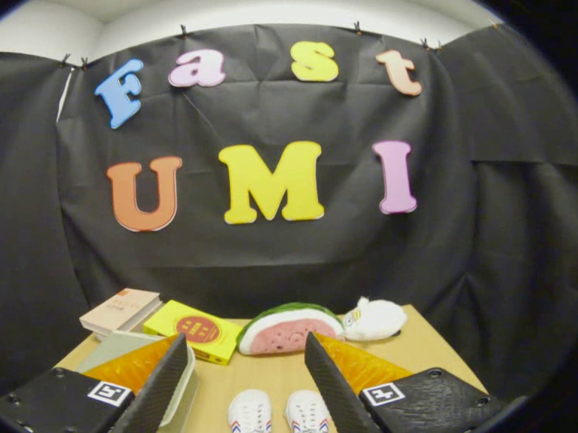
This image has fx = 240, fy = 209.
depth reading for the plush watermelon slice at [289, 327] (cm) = 55.4
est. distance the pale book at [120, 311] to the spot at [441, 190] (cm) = 120.5
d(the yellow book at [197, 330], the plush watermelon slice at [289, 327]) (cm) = 24.5
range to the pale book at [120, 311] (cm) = 52.0
